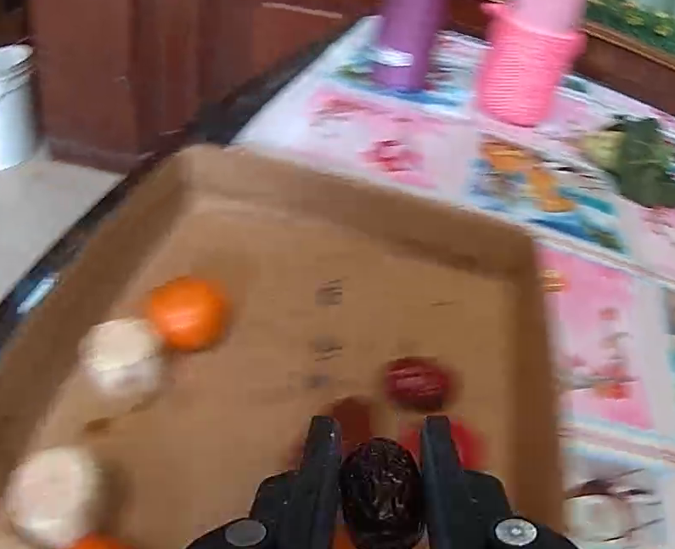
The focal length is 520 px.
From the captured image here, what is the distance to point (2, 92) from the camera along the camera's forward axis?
1.392 meters

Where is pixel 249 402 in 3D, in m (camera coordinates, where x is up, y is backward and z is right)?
(-0.052, -0.207, -0.037)

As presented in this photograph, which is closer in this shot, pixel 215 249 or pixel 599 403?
pixel 599 403

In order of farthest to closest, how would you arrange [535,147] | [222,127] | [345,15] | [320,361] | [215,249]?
[345,15] > [535,147] > [222,127] > [215,249] > [320,361]

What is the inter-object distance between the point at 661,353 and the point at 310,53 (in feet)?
1.402

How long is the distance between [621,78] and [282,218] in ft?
3.980

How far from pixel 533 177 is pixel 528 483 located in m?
0.278

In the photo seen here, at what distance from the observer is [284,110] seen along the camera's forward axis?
1.315 ft

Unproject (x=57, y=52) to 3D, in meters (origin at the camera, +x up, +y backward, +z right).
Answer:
(0.685, -1.341, -0.874)

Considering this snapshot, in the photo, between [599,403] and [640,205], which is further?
[640,205]

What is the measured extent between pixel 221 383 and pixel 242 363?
0.045 feet

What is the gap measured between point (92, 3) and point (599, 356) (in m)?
1.503

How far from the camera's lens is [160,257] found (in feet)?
0.873

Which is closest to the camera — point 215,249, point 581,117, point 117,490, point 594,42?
point 117,490

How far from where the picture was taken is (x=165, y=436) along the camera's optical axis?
0.625ft

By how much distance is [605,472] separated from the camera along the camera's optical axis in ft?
0.670

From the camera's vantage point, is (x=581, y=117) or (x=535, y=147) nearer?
(x=535, y=147)

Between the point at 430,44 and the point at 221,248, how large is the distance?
305 millimetres

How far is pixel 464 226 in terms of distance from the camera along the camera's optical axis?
273 mm

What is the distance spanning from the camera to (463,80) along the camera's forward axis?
52.4cm

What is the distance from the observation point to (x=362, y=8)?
122.2cm

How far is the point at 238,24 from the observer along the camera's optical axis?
1.341 meters

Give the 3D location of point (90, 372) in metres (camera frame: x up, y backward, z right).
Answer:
(-0.038, -0.190, -0.100)
